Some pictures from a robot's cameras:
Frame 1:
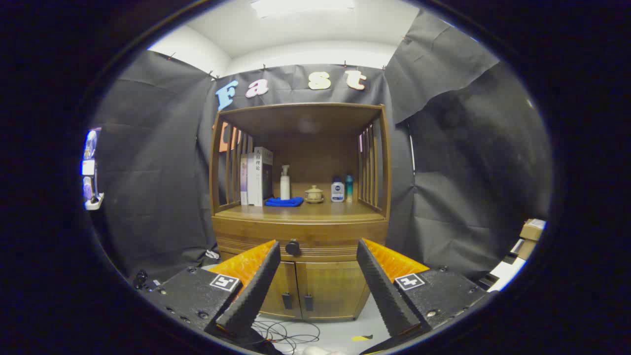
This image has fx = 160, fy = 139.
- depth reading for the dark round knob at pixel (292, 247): 38.9 cm.
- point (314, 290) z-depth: 41.1 cm.
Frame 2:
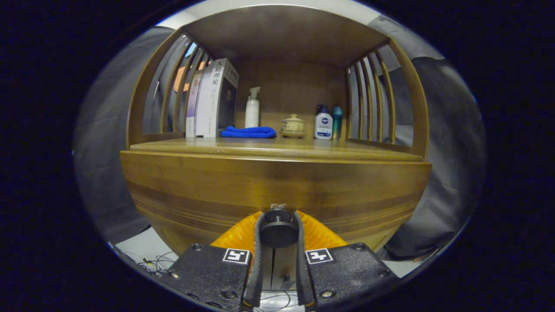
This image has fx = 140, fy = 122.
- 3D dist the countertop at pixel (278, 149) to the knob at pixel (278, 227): 8.6 cm.
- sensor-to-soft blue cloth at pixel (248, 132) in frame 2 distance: 34.3 cm.
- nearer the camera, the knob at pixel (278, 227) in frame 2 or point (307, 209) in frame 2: The knob at pixel (278, 227) in frame 2.
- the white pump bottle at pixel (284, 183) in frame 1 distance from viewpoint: 72.5 cm.
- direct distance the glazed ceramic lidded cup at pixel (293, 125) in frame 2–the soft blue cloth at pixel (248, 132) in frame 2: 13.7 cm.
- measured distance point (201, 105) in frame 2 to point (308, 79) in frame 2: 39.1 cm.
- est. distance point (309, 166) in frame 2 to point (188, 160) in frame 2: 13.2 cm.
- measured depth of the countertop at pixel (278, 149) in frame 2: 14.3 cm.
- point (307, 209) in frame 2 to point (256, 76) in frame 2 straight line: 52.5 cm.
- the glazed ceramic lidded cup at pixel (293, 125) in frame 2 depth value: 40.2 cm.
